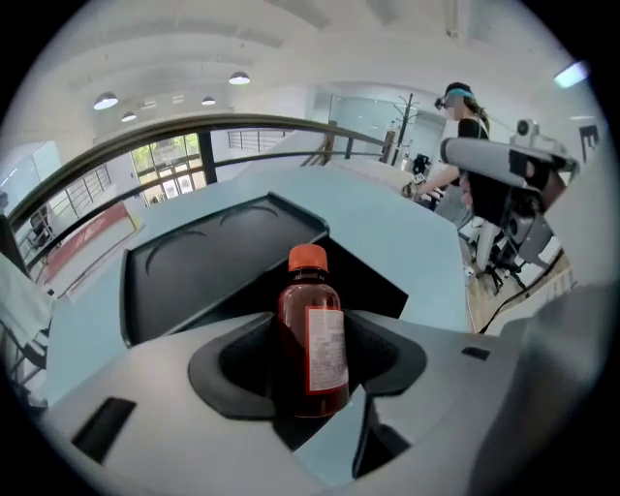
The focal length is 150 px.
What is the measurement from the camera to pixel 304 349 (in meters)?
0.086

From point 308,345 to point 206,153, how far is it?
2.713ft

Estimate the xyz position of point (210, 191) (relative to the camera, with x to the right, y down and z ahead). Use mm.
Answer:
(-368, -203, 472)

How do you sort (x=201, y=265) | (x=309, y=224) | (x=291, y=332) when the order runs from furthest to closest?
(x=309, y=224), (x=201, y=265), (x=291, y=332)

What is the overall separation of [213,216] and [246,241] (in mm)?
78

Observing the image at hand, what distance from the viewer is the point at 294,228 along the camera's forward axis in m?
0.197

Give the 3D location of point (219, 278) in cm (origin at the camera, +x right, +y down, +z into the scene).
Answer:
(-8.9, 3.4, 13.1)

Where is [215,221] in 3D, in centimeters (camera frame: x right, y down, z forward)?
(-13.6, -3.5, 19.2)

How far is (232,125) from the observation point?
0.523m

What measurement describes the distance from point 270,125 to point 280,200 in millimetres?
723

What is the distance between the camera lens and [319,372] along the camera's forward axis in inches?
3.05

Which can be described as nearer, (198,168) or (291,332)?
(291,332)

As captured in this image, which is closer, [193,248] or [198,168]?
[193,248]

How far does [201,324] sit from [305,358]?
9.3 centimetres

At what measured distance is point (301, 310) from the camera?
3.80 inches

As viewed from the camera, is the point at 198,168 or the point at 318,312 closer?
the point at 318,312

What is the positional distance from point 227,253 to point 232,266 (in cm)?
2.3

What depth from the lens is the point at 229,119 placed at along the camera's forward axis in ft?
1.620

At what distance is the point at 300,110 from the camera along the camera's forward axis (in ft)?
11.144

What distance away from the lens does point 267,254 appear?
0.160 meters

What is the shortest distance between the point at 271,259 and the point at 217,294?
0.065 meters

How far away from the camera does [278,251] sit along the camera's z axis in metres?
0.164

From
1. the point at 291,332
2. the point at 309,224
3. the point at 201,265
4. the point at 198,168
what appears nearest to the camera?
the point at 291,332
